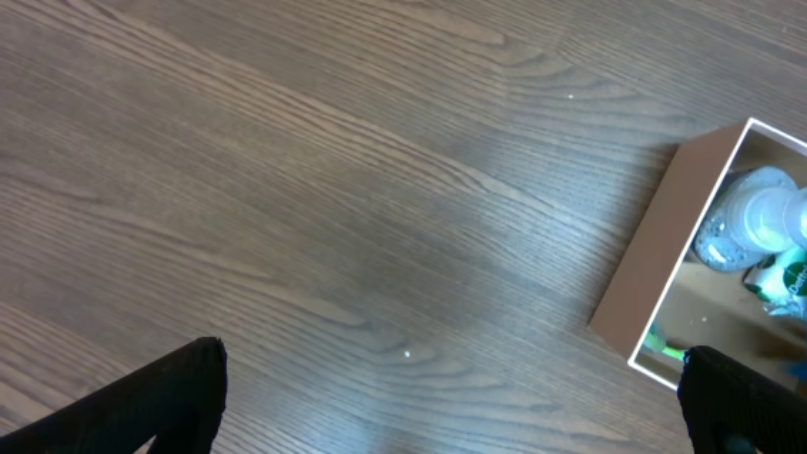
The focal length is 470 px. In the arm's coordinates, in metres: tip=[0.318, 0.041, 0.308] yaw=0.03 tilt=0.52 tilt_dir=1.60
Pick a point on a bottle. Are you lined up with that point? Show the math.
Bottle: at (767, 217)
Going straight down, the gripper lands at: (456, 260)
Gap right in the picture ~ 0.185 m
Gap up in the picture ~ 0.035 m
Picture right, in the arm's axes = (cos(yaw), sin(yaw)) = (cos(0.03), sin(0.03)) = (1.000, 0.030)
Picture up, in the arm's axes = (-sin(yaw), cos(yaw)) = (-0.030, 1.000)
Move = gap right * picture right + gap up * picture up = 0.185 * (1.000, 0.030) + 0.035 * (-0.030, 1.000) = (0.184, 0.041) m
Target = tip + move = (0.318, 0.041) + (0.184, 0.041) = (0.502, 0.082) m
Distance to move = sqrt(0.184**2 + 0.041**2) = 0.189 m
Lined up (within 0.02 m)? 0.189 >= 0.02, so no
